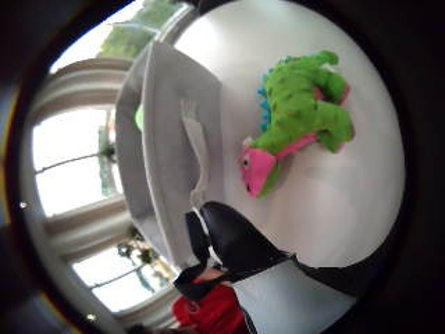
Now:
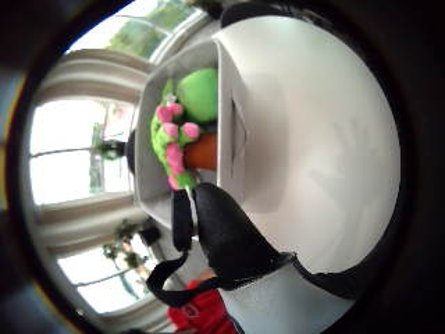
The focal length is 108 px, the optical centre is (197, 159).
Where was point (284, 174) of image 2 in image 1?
[274, 194]
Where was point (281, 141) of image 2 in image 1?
hidden
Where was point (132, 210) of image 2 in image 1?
hidden
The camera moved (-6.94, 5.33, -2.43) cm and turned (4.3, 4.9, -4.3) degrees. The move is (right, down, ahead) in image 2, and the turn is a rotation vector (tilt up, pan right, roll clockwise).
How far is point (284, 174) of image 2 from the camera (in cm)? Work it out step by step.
Same point in image 1: (274, 194)
Lens distortion: too large to triangulate
Depth by eye ≈ 19.3 cm
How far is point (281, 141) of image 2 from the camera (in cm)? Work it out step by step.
Same point in image 1: hidden, so can't triangulate
Depth by eye ≈ 19.5 cm
